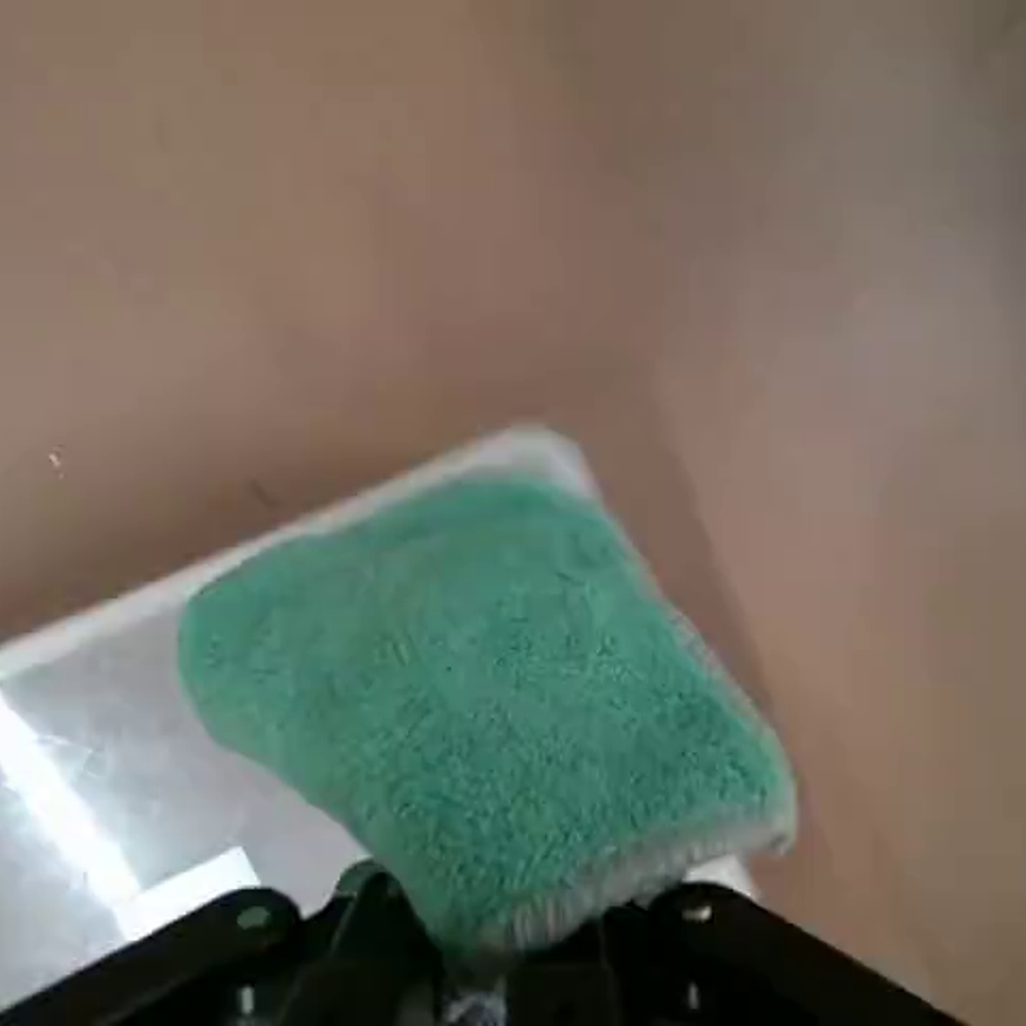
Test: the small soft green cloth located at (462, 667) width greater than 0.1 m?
no
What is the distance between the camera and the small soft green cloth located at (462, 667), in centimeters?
11.6 cm
